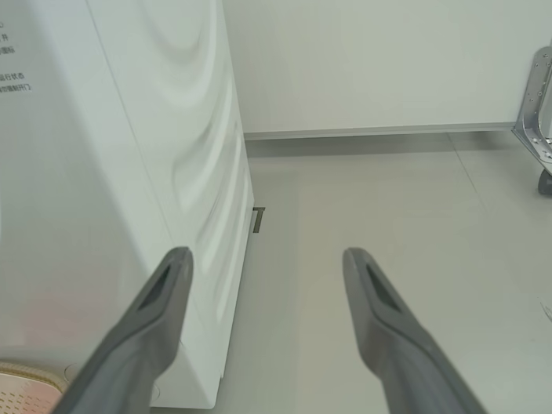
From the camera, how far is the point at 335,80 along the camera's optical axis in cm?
87.3

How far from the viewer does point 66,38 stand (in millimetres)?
212

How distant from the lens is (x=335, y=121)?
0.925 m

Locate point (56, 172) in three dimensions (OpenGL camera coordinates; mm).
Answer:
(-141, 23, -239)

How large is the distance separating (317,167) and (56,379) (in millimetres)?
753

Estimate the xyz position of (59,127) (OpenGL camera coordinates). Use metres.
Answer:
(-0.128, 0.047, -0.222)

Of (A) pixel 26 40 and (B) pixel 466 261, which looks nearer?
(A) pixel 26 40

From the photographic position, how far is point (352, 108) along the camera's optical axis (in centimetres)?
90.6

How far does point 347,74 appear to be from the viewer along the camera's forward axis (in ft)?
2.843

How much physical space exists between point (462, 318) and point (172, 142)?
468 millimetres

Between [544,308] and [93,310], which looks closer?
[93,310]

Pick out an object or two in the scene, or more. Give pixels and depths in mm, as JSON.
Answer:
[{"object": "caster wheel", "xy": [550, 180], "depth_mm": 756}, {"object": "washing machine", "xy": [79, 176], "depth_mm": 241}]

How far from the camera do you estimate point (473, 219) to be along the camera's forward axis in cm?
74.0

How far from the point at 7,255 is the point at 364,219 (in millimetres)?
625

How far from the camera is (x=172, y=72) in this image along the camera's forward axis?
38.2 centimetres

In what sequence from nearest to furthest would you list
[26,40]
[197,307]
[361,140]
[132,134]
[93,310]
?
[26,40] → [132,134] → [93,310] → [197,307] → [361,140]

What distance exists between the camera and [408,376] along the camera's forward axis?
7.2 centimetres

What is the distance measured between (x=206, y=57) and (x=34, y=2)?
34.2 centimetres
